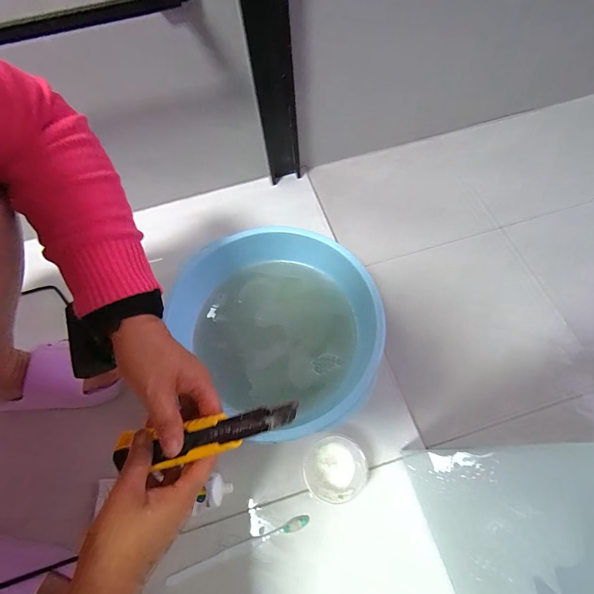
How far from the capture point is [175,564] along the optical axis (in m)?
0.398

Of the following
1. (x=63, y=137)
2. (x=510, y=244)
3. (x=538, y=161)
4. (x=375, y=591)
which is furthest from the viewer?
(x=538, y=161)

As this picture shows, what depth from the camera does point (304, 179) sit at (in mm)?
661

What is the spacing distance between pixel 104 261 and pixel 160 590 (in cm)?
39.9

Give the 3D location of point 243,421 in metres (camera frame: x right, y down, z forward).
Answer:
(-0.044, 0.104, 0.270)

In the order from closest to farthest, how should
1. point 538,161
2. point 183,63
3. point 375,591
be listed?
point 375,591
point 183,63
point 538,161

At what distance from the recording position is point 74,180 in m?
0.256

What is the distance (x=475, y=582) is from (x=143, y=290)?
1.601 ft

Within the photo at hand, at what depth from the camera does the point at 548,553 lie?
14.84 inches

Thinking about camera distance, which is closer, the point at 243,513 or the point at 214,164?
the point at 243,513

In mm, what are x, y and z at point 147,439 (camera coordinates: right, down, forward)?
(-132, 126, 287)

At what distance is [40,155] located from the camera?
240 mm

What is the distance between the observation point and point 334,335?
0.475m

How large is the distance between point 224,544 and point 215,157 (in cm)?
62.3

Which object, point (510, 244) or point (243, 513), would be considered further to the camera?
point (510, 244)

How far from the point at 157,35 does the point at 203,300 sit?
1.170ft

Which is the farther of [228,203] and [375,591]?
[228,203]

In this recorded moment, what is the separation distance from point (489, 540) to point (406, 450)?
13.0 cm

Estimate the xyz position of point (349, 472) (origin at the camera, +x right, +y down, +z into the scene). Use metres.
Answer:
(0.070, 0.232, 0.427)

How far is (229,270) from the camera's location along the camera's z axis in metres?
0.512

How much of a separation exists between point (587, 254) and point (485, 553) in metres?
0.542

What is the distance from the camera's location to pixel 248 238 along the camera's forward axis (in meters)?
0.498

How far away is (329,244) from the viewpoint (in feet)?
1.569
